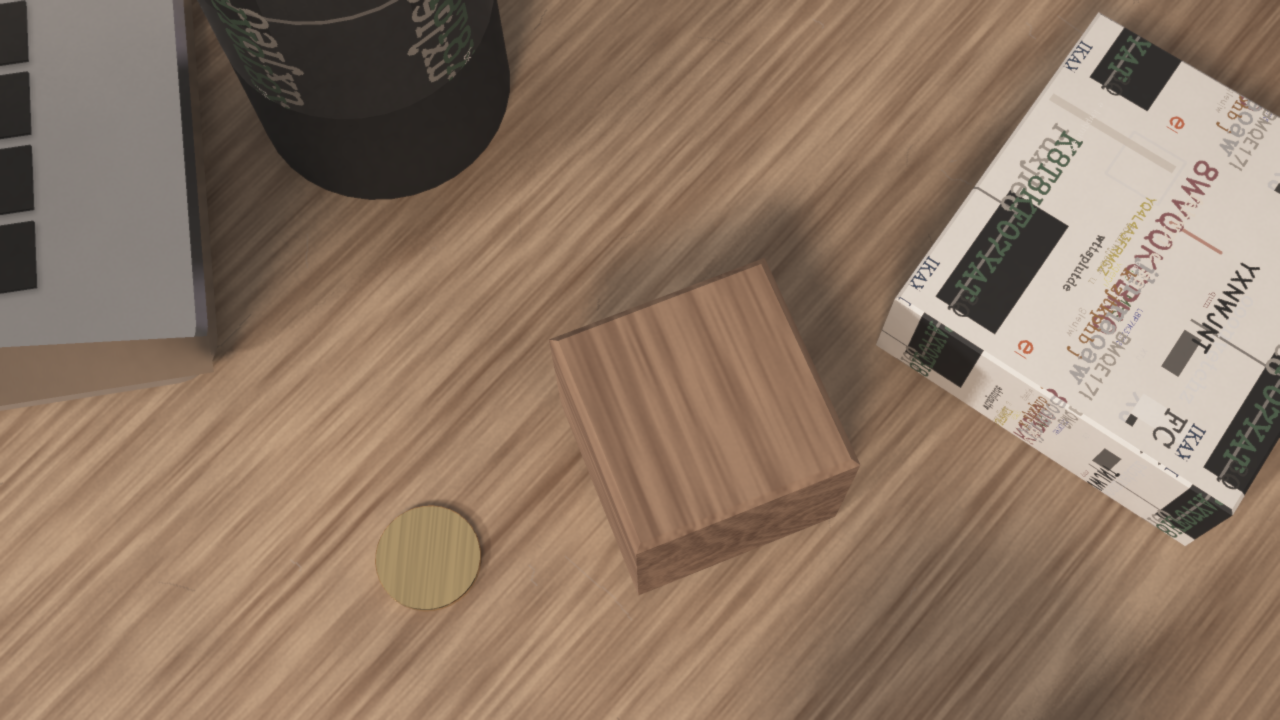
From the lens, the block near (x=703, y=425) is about 292 millimetres away.
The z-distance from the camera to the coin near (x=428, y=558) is 328 millimetres.
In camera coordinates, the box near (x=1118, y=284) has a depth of 317 millimetres.
